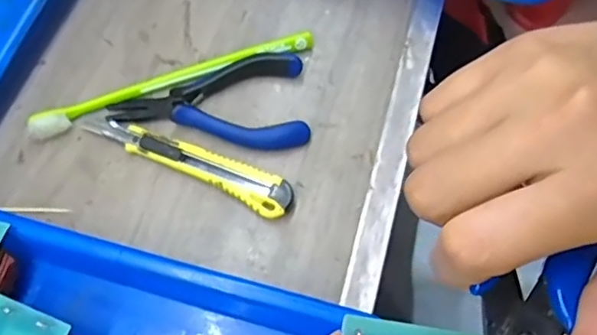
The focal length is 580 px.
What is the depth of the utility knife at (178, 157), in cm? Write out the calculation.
Edge pixels: (86, 120), (283, 215)
Actual size across the line of sight ≈ 13.5 cm
Size in pixels = √((283 − 86)² + (215 − 120)²) = 219 px
Depth = focal length × actual size / size in pixels = 580 × 13.5 / 219 = 35.8 cm
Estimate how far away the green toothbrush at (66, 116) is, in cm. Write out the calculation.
Edge pixels: (27, 130), (313, 35)
Actual size across the line of sight ≈ 19.6 cm
Size in pixels = √((313 − 27)² + (130 − 35)²) = 301 px
Depth = focal length × actual size / size in pixels = 580 × 19.6 / 301 = 37.8 cm
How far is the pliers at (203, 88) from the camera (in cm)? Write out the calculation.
Edge pixels: (108, 121), (305, 122)
Actual size across the line of sight ≈ 12.6 cm
Size in pixels = √((305 − 108)² + (122 − 121)²) = 197 px
Depth = focal length × actual size / size in pixels = 580 × 12.6 / 197 = 37.1 cm
